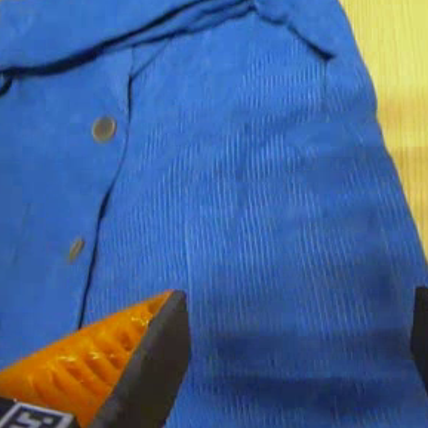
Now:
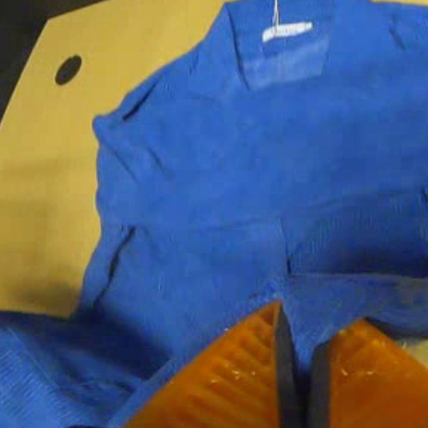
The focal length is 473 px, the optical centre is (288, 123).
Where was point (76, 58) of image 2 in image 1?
out of view
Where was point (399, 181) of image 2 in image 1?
[231, 4]
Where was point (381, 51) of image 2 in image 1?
out of view
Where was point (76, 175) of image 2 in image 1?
out of view
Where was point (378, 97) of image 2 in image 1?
out of view
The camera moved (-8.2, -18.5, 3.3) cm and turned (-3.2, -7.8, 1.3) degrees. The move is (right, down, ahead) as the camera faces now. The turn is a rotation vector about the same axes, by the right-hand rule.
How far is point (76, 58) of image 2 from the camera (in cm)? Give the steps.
In image 1: out of view, so can't triangulate
Depth by eye ≈ 66.7 cm
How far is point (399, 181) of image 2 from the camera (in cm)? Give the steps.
In image 1: (231, 4)
Lens distortion: too large to triangulate
Depth by eye ≈ 35.0 cm
